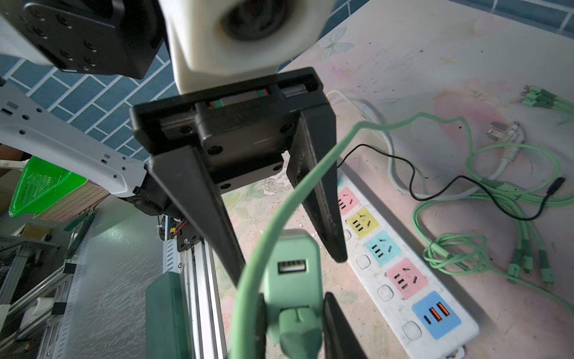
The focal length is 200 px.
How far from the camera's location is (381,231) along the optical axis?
0.286 m

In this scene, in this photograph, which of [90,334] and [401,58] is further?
[90,334]

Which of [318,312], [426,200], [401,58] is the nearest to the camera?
[318,312]

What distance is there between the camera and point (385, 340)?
259 mm

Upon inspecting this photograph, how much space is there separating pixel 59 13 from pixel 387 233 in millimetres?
344

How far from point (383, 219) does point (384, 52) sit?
38.6 centimetres

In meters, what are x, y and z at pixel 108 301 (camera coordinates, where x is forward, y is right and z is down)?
(0.508, -0.465, 0.268)

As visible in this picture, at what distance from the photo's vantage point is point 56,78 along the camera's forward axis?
48.8 cm

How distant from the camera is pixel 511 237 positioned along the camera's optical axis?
9.84 inches

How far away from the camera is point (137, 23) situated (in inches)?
5.11

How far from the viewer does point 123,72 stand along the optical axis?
13.9 centimetres

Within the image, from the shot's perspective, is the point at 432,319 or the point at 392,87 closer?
the point at 432,319

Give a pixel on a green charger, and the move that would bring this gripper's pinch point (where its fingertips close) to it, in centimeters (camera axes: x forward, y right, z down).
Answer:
[291, 280], offset (-0.9, 0.1, -1.4)

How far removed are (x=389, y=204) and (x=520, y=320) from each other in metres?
0.179

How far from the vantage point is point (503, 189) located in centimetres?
26.5

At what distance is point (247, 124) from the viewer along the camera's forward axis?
9.9 cm

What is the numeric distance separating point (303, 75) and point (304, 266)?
9.6cm

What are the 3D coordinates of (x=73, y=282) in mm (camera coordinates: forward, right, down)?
(611, -663, 267)
